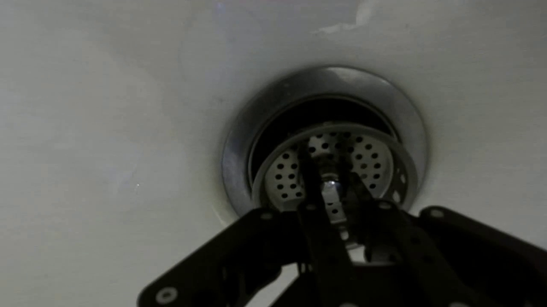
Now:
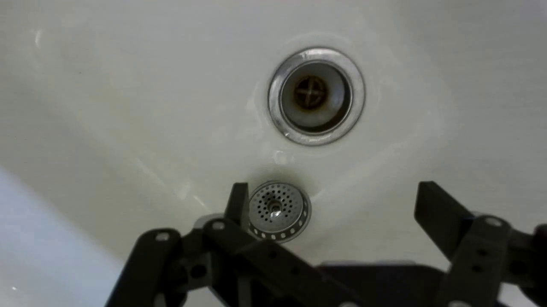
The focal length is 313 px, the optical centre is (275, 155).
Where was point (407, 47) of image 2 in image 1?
[513, 28]
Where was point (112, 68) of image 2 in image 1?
out of view
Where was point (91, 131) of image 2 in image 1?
out of view
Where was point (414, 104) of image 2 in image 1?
[533, 148]
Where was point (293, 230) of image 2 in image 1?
out of view
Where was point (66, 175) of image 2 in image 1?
out of view
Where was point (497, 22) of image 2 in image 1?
out of view
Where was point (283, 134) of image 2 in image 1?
hidden
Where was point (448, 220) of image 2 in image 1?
on the gripper
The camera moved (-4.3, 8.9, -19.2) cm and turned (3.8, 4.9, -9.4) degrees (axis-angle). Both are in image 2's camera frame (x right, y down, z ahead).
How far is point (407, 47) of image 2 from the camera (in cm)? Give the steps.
Match in image 1: (513, 28)
Lens distortion: small
Corrected for the turn = (513, 28) rotated by (-3.8, -4.9, 9.4) degrees = (483, 93)
Disparity in x = 483 − 407 = 76 px
Pixels from centre = 483 − 275 = 208 px
Depth = (focal length × move right − pixels from centre × move ahead) / disparity = (313 × (-4.3) − 208 × (-19.2)) / 76 = (-1345.9 − (-3993.6)) / 76 = 2647.7 / 76 = 34.8 cm
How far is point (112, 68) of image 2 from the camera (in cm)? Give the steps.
Match in image 1: out of view, so can't triangulate
Depth by eye ≈ 33.4 cm
